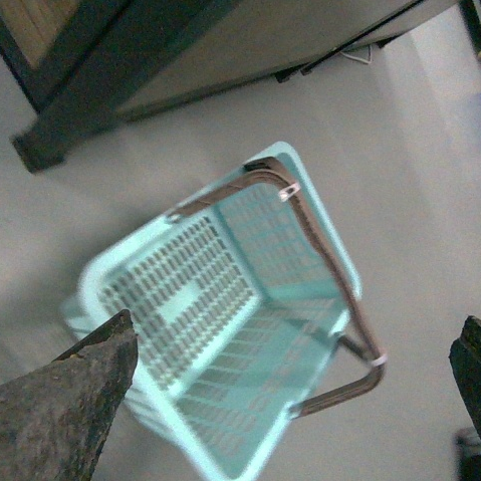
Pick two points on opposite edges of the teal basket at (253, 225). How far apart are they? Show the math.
True span: about 29.5 cm
Edges: (165, 212), (299, 416)
Span in pixels = sqrt((299 - 165)^2 + (416 - 212)^2) = 244 px
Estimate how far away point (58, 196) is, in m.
0.558
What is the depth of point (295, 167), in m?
0.607
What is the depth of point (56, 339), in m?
0.524
